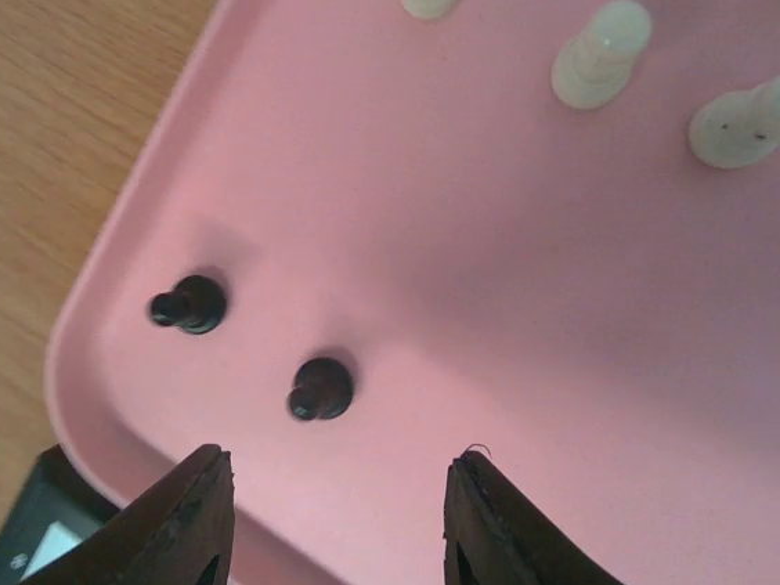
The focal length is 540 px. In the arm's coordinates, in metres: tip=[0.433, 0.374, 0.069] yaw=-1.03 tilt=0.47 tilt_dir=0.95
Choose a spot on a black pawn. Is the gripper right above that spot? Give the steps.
Black pawn: pixel (320, 394)
Going straight down, the gripper lands at: (379, 417)
Offset right in the picture ~ -0.011 m
Offset up in the picture ~ 0.009 m
Picture right, in the arm's axes = (cos(yaw), sin(yaw)) = (cos(-1.03), sin(-1.03)) = (0.515, -0.857)
Picture up, in the arm's axes = (-sin(yaw), cos(yaw)) = (0.857, 0.515)
Move = offset right * picture right + offset up * picture up = -0.011 * (0.515, -0.857) + 0.009 * (0.857, 0.515) = (0.002, 0.014) m
Goal = tip + move = (0.433, 0.374) + (0.002, 0.014) = (0.435, 0.388) m
Length of the move = sqrt(0.002**2 + 0.014**2) = 0.014 m
Lined up (within 0.02 m)? 0.014 < 0.02, so yes
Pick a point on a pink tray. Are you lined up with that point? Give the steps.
Pink tray: pixel (545, 288)
Going straight down, the gripper lands at: (379, 417)
Offset right in the picture ~ 0.039 m
Offset up in the picture ~ 0.032 m
Picture right, in the arm's axes = (cos(yaw), sin(yaw)) = (cos(-1.03), sin(-1.03)) = (0.515, -0.857)
Picture up, in the arm's axes = (-sin(yaw), cos(yaw)) = (0.857, 0.515)
Move = offset right * picture right + offset up * picture up = 0.039 * (0.515, -0.857) + 0.032 * (0.857, 0.515) = (0.048, -0.017) m
Goal = tip + move = (0.433, 0.374) + (0.048, -0.017) = (0.481, 0.357) m
Length of the move = sqrt(0.048**2 + (-0.017)**2) = 0.051 m
Lined up (within 0.02 m)? 0.051 >= 0.02, so no
